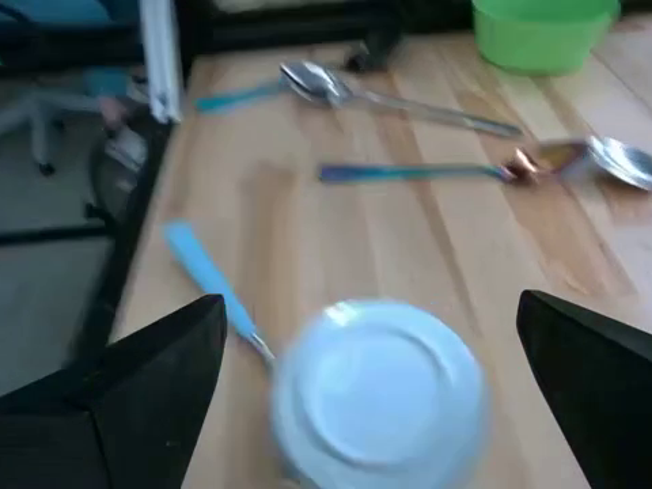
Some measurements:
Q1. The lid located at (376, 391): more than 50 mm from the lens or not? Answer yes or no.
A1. Yes.

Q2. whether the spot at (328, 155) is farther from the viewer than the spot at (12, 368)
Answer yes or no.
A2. No.

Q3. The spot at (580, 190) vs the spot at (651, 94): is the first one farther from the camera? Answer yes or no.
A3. No.

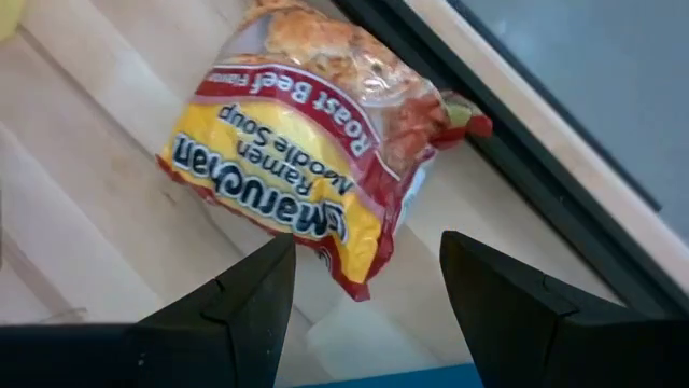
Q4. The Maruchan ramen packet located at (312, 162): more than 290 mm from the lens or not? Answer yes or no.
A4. No.

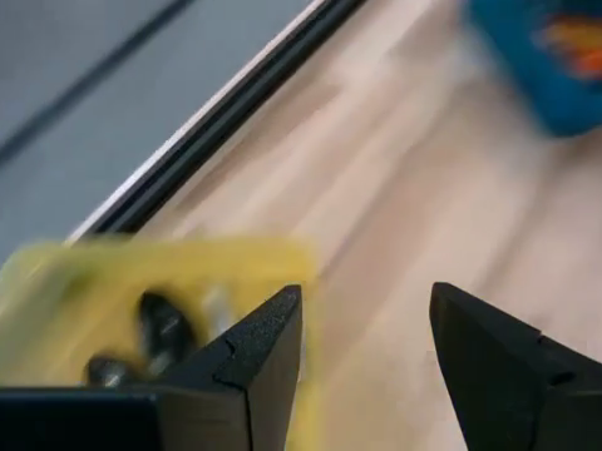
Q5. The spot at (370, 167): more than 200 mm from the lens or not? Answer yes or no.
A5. Yes.

